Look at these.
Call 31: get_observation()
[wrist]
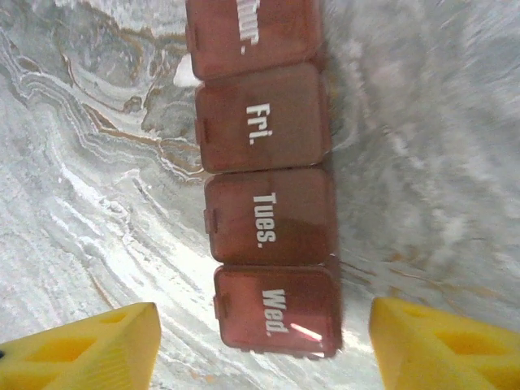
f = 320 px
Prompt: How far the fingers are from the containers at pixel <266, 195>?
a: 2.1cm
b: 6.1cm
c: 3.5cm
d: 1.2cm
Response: c: 3.5cm

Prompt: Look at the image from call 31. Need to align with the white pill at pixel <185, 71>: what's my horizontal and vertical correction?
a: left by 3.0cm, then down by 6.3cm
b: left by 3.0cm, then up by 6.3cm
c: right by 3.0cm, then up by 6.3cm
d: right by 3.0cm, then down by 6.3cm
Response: b: left by 3.0cm, then up by 6.3cm

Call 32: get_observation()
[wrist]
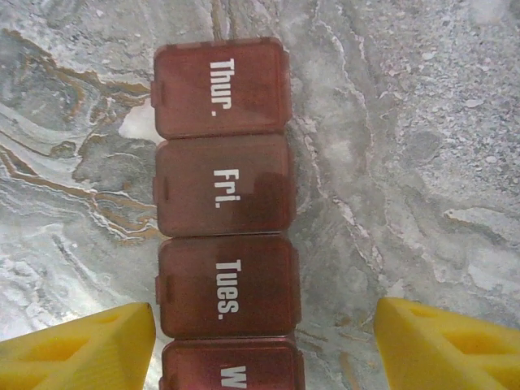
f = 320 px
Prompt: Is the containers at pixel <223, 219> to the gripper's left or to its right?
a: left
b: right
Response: a: left

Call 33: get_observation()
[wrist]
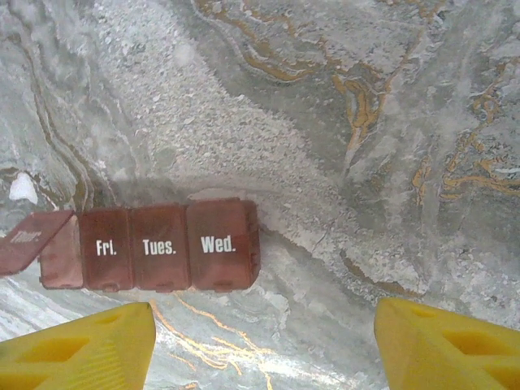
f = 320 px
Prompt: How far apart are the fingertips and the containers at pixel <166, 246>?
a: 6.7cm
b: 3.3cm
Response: a: 6.7cm

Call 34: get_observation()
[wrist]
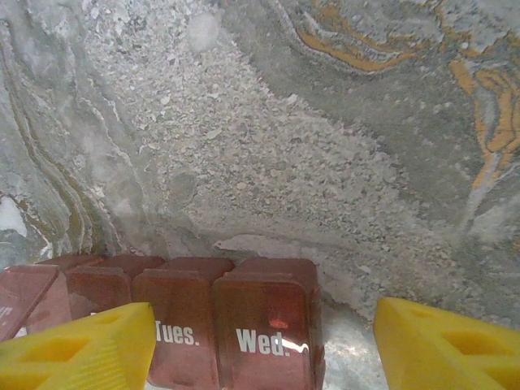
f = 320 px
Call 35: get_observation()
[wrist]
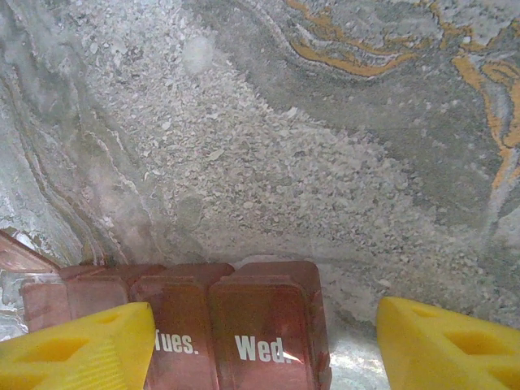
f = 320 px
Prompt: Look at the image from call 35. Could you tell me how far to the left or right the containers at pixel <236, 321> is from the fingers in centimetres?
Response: left by 0.8cm

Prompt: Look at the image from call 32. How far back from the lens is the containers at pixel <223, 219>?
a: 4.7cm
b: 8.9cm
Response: b: 8.9cm

